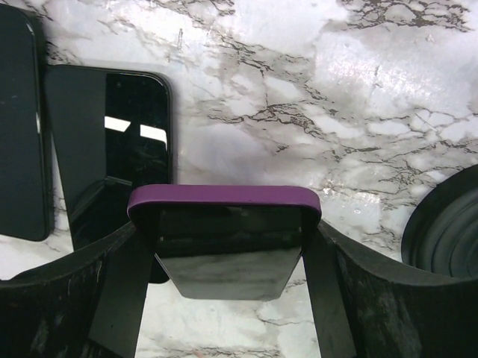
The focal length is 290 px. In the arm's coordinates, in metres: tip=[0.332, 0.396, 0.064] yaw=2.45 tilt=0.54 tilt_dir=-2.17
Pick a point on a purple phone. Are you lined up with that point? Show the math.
Purple phone: at (228, 242)
Where the gripper would land: (229, 219)
Error right in the image ~ 0.002 m
Error up in the image ~ 0.003 m
Image right, in the arm's axes = (cos(yaw), sin(yaw)) = (cos(2.45), sin(2.45)) = (-0.770, 0.638)
Image up, in the arm's axes = (-sin(yaw), cos(yaw)) = (-0.638, -0.770)
Move = error right * image right + error up * image up = 0.002 * (-0.770, 0.638) + 0.003 * (-0.638, -0.770) = (-0.003, -0.001) m
New position = tip + move = (0.332, 0.396) + (-0.003, -0.001) = (0.329, 0.395) m
Distance to move = sqrt((-0.003)**2 + (-0.001)**2) = 0.003 m
Lined up (within 0.02 m)? 0.003 < 0.02, so yes
